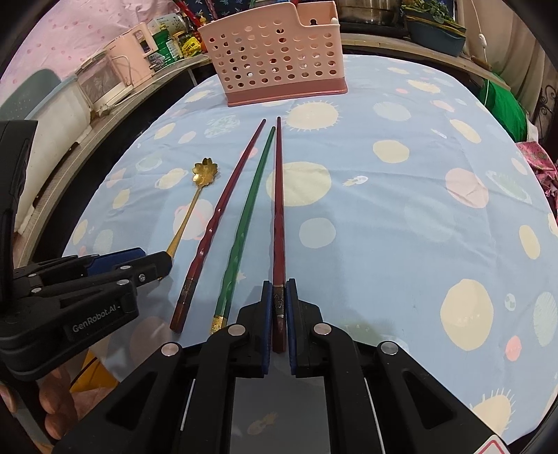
point (123, 157) depth estimate:
30.8 centimetres.
point (257, 284) distance to camera:
13.4 centimetres.
point (344, 100) depth (from camera):
23.1 centimetres.
point (284, 203) camera depth:
16.3 centimetres.
closest to lens, point (326, 232) or point (380, 264):
Point (380, 264).
